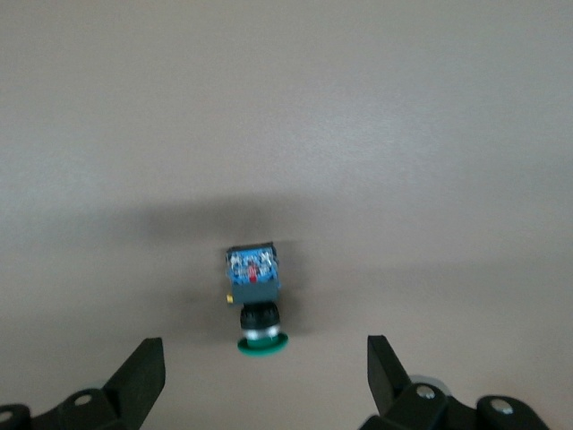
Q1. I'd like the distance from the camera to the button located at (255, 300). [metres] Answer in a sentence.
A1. Seen from the camera, the button located at (255, 300) lies at a depth of 0.250 metres.

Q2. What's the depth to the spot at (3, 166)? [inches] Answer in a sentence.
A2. In this image, the depth of the spot at (3, 166) is roughly 10.5 inches.

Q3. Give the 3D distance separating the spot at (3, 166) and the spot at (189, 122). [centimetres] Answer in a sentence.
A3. The straight-line distance between the spot at (3, 166) and the spot at (189, 122) is 15.0 centimetres.

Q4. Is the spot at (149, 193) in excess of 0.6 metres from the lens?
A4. No.

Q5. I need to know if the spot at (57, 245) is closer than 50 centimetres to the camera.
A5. Yes.

